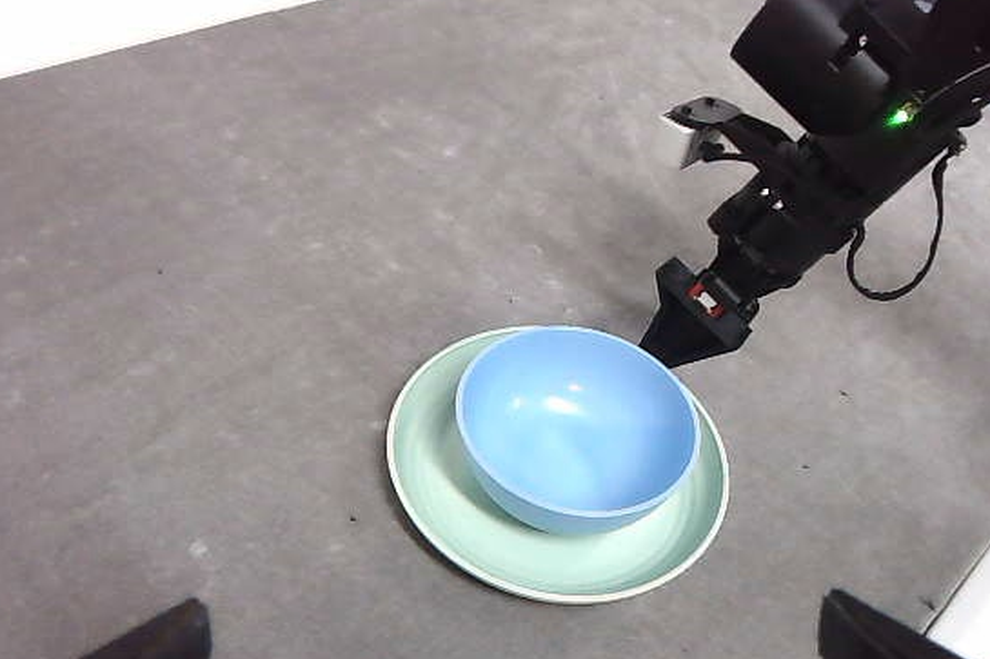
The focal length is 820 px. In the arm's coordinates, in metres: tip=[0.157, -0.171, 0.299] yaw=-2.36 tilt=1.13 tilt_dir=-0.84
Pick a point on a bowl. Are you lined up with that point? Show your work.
Bowl: pixel (576, 427)
Where the gripper would land if lowered vertically: below the image
Offset right in the image ~ 0.062 m
Offset up in the image ~ 0.285 m
Image right, in the arm's axes = (cos(yaw), sin(yaw)) = (cos(-2.36), sin(-2.36)) = (-0.710, -0.704)
Image up, in the arm's axes = (-sin(yaw), cos(yaw)) = (0.704, -0.710)
Move = offset right * image right + offset up * image up = 0.062 * (-0.710, -0.704) + 0.285 * (0.704, -0.710) = (0.157, -0.246) m
New position = tip + move = (0.157, -0.171) + (0.157, -0.246) = (0.314, -0.417) m
Length of the move = sqrt(0.157**2 + (-0.246)**2) = 0.292 m
Lined up (within 0.02 m)? 0.292 >= 0.02, so no
